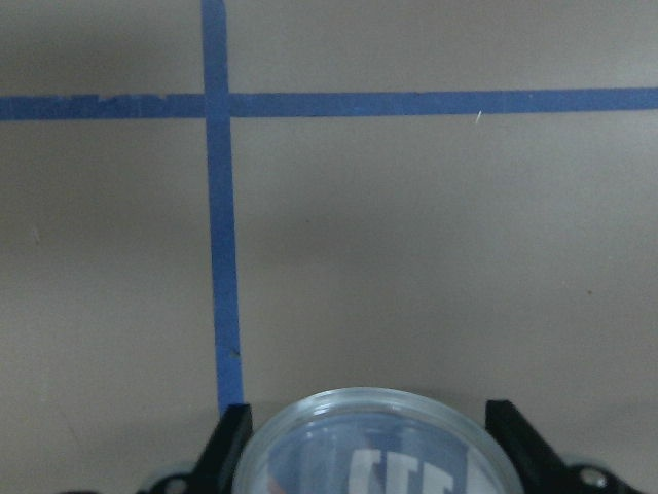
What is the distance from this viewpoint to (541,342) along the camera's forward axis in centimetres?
20.8

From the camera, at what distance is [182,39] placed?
0.639 feet

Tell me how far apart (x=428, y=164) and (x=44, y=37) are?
0.539ft

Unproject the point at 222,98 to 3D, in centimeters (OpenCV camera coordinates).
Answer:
(-4.4, -6.2, 19.6)

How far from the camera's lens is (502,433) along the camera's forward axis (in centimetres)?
13.7

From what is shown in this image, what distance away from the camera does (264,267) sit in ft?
0.649

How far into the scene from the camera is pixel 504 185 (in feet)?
0.675

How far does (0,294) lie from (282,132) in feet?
0.428

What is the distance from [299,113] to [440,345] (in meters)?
0.114

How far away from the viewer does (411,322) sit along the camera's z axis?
0.203 meters

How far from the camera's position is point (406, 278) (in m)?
0.203

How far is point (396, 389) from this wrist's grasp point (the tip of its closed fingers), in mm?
44

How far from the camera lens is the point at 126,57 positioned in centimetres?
19.3

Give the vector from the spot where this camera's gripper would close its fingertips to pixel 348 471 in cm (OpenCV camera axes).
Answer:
(-0.6, 2.2, 1.1)

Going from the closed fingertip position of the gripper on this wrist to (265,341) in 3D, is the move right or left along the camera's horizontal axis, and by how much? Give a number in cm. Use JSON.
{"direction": "left", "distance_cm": 3.9}

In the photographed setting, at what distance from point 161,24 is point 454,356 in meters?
0.184

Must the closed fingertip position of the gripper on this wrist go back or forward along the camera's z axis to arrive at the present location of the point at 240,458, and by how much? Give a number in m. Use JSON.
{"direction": "back", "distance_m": 0.025}

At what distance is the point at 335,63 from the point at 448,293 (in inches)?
4.26

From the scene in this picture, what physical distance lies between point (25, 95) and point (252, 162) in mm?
94

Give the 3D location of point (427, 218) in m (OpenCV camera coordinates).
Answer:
(0.041, -0.013, 0.203)

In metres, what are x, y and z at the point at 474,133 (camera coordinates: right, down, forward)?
(0.062, -0.049, 0.204)

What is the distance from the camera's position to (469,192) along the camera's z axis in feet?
0.671
